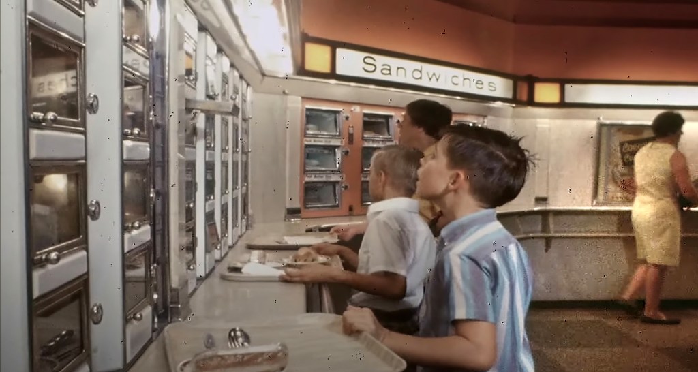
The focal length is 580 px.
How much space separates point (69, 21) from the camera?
0.94 metres

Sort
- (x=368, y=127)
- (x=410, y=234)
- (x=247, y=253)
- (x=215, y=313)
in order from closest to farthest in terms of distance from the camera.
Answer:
1. (x=215, y=313)
2. (x=410, y=234)
3. (x=247, y=253)
4. (x=368, y=127)

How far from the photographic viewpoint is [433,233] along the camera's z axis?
8.71 feet

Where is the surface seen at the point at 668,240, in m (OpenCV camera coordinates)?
(2.29, 0.39, 4.19)

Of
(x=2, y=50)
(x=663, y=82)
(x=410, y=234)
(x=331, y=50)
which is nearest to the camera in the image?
(x=2, y=50)

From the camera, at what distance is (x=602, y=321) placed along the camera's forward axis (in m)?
4.39

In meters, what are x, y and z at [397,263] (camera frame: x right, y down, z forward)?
(0.16, 0.26, 1.93)

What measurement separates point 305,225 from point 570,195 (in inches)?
134

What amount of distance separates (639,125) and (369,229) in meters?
4.75

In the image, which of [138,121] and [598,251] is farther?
[598,251]

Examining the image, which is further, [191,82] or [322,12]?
[322,12]

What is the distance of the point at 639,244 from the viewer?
4352 millimetres

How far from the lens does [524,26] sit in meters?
5.82

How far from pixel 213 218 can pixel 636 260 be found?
3822mm

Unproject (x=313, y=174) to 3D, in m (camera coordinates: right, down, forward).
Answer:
(-0.25, -0.09, 4.23)

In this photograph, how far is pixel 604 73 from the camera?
5867 mm

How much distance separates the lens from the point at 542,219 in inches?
182

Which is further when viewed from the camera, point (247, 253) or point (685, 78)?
point (685, 78)

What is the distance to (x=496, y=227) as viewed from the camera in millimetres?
1277

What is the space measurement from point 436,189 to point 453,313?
304 mm

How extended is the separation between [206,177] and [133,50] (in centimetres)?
90

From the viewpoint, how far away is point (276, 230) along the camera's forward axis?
3.53 meters

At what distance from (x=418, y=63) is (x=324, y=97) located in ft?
2.56
